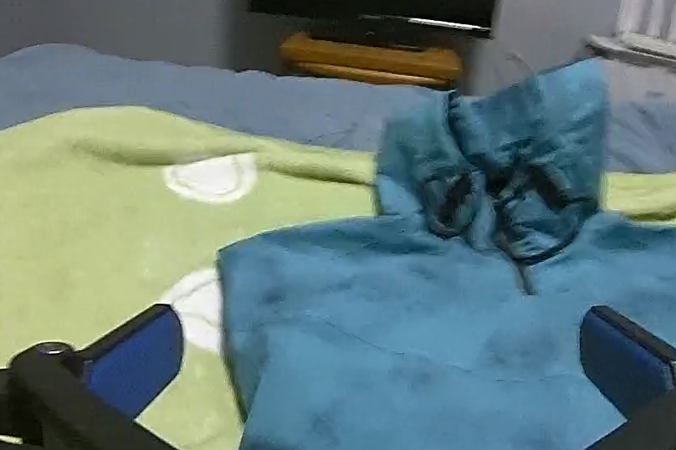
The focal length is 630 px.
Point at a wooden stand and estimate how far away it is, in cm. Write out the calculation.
Position in the image: (436, 68)
Opposite edges: (281, 52), (461, 71)
Span in the image = √((461 − 281)² + (71 − 52)²) = 181 px
True span ≈ 55.4 cm
Distance = focal length × true span / span in the image = 630 × 55.4 / 181 = 192.8 cm
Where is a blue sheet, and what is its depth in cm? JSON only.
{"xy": [654, 135], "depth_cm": 110.0}
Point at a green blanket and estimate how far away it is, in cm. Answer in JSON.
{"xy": [54, 227], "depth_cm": 57.2}
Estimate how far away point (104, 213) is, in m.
0.618
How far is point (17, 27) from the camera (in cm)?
212.2
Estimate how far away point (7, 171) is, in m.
0.613
